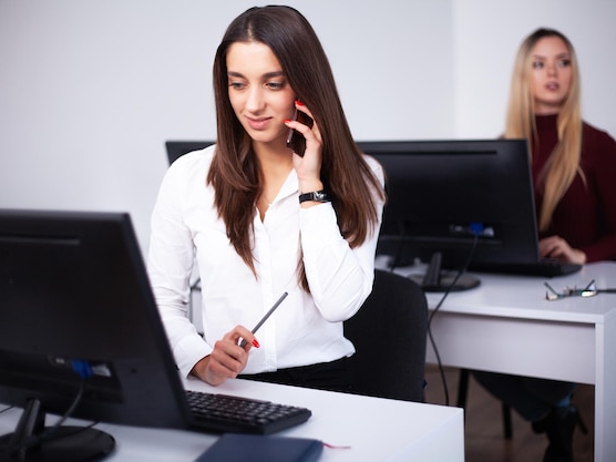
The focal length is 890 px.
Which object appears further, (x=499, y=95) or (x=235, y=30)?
(x=499, y=95)

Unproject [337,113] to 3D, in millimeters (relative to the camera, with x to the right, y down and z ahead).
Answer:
(59, -238, 1798)

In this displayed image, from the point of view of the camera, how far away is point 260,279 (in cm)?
178

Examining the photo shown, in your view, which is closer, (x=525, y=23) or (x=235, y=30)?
(x=235, y=30)

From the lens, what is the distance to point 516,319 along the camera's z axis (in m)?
2.24

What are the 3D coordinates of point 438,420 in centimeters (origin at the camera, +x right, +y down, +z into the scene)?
(20, 28, 133)

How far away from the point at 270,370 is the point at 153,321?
70 centimetres

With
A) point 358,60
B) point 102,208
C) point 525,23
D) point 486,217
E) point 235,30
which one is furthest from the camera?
point 525,23

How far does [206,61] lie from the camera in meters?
3.13

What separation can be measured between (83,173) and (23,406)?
4.96 feet

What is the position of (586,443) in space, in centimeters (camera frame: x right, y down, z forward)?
(96, 73, 306)

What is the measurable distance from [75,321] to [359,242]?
77 centimetres

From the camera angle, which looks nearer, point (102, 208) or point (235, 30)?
point (235, 30)

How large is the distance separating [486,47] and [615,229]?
232 cm

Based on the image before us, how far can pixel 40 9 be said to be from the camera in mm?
2607

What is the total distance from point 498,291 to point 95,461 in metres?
1.42

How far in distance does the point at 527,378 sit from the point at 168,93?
1496mm

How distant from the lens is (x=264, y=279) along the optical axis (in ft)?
5.85

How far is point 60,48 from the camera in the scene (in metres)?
2.66

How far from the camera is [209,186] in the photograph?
1798 millimetres

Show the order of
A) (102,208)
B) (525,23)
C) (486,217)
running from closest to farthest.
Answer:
(486,217), (102,208), (525,23)

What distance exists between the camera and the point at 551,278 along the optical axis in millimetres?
2535

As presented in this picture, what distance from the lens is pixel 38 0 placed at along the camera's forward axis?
8.53ft
